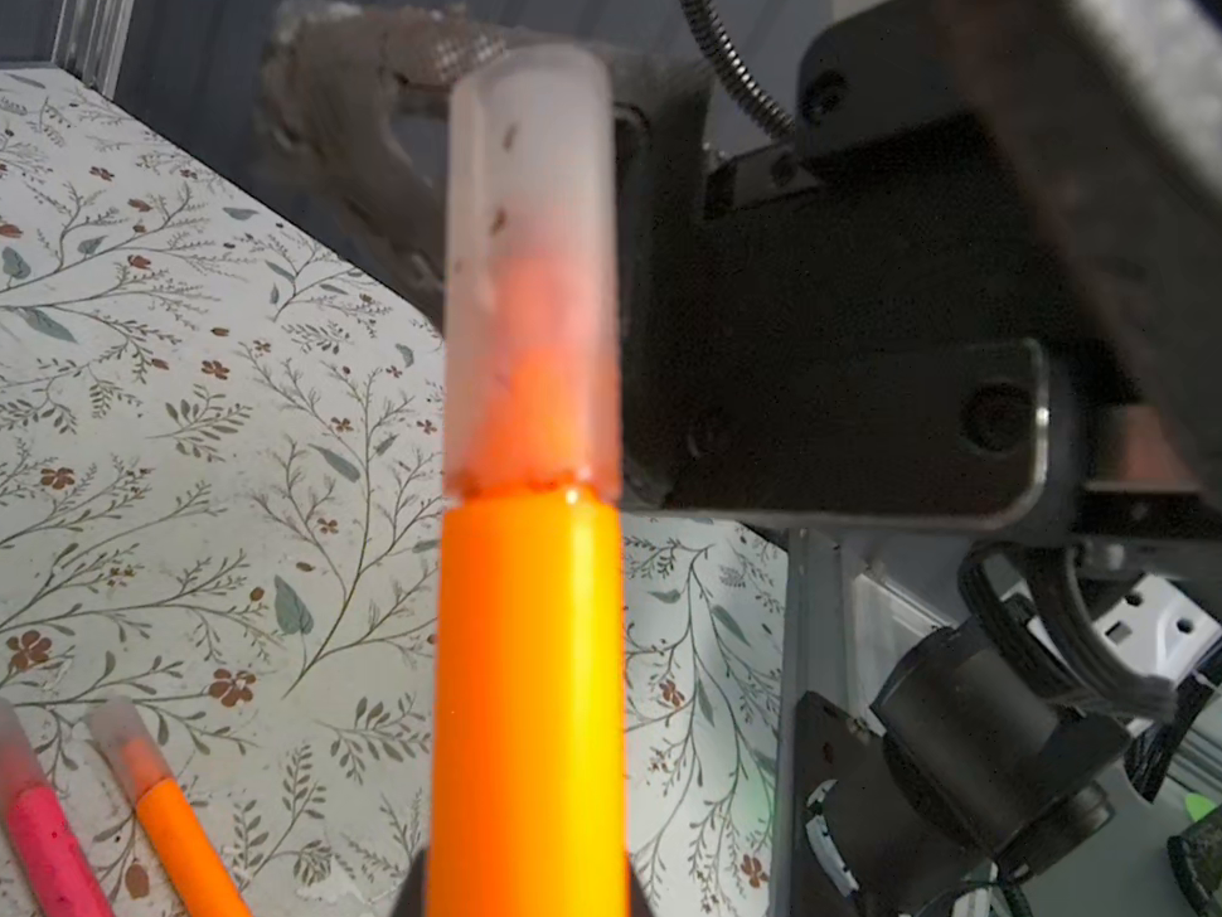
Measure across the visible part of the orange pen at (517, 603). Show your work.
True size ≈ 1.5 cm
Endpoints: (439, 603), (621, 605)
Size in the image = √((621 − 439)² + (605 − 603)²) = 182 px
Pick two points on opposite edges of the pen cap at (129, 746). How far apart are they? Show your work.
True size ≈ 3.4 cm
Endpoints: (103, 703), (153, 786)
Size in the image = √((153 − 103)² + (786 − 703)²) = 97 px
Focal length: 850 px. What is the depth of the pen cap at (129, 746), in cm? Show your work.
Distance from the camera = focal length × true size ÷ size in the image = 850 × 3.4 ÷ 97 = 29.8 cm
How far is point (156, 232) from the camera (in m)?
0.58
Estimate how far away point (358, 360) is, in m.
0.58
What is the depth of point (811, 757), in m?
0.47
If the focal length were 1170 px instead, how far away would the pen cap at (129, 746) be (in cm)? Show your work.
Distance from the camera = focal length × true size ÷ size in the image = 1170 × 3.4 ÷ 97 = 41.0 cm
